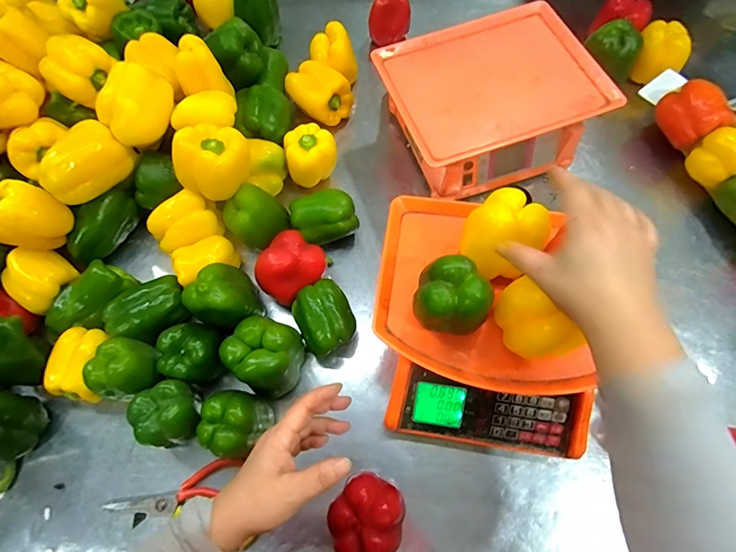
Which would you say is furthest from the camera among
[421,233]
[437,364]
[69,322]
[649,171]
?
[649,171]

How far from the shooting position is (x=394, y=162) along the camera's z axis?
688 millimetres

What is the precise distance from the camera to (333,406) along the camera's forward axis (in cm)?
40.9

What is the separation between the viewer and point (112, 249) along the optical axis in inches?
24.75

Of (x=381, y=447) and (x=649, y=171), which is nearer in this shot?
(x=381, y=447)

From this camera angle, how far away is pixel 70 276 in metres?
0.571

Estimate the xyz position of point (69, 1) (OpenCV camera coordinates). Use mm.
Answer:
(-495, -455, 661)

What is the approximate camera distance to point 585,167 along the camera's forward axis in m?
0.662

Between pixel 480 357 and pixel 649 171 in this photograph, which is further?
pixel 649 171

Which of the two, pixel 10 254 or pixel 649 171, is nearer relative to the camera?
pixel 10 254

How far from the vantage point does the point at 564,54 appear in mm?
593

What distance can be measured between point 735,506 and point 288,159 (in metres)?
0.592

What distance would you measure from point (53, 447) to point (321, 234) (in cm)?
46.0

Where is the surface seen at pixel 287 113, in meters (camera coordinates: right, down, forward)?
(-0.133, -0.269, 0.663)

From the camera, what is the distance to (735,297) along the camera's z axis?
0.568 metres

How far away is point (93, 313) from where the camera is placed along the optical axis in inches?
22.06

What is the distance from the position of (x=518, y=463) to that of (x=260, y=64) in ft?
2.297

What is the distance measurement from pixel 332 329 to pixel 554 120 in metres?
0.423

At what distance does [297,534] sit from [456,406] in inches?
9.62

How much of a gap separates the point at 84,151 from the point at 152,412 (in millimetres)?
353

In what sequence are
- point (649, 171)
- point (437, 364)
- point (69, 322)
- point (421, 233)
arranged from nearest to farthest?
point (437, 364)
point (421, 233)
point (69, 322)
point (649, 171)

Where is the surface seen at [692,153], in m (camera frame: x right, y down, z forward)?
(0.494, -0.187, 0.609)

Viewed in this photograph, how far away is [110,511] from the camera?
0.494 metres
